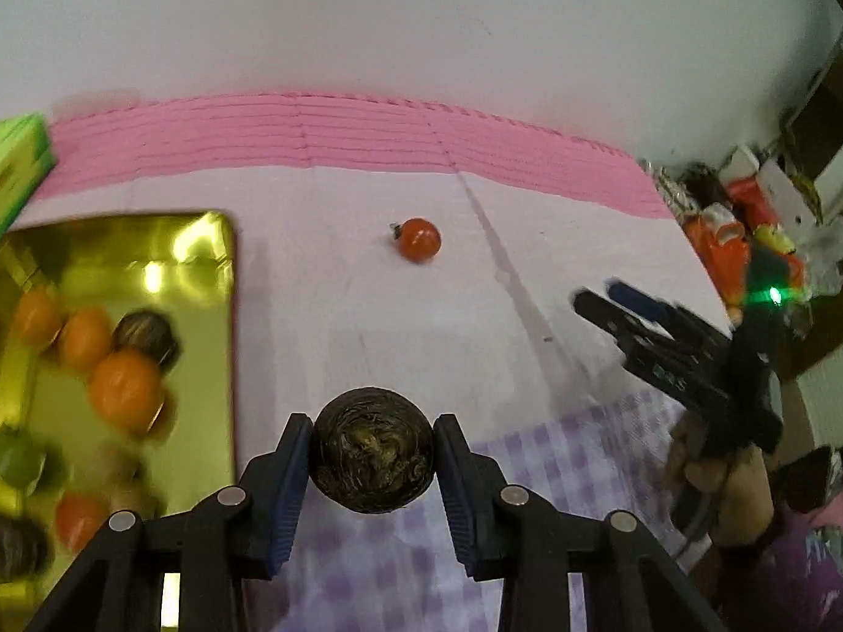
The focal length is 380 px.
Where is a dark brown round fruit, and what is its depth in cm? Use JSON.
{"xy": [374, 454], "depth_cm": 9.8}
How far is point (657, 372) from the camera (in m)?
0.17
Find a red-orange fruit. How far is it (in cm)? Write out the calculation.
Location: (418, 240)
Edges: (396, 247), (440, 232)
Size in the image = sqrt((440 - 396)**2 + (247 - 232)**2) = 46 px
Actual size ~ 3.5 cm
Depth = focal length * actual size / size in the image = 380 * 3.5 / 46 = 28.9 cm
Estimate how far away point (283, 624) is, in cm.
14.2
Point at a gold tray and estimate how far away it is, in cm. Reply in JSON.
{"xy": [205, 341], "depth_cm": 21.1}
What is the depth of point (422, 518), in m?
0.19
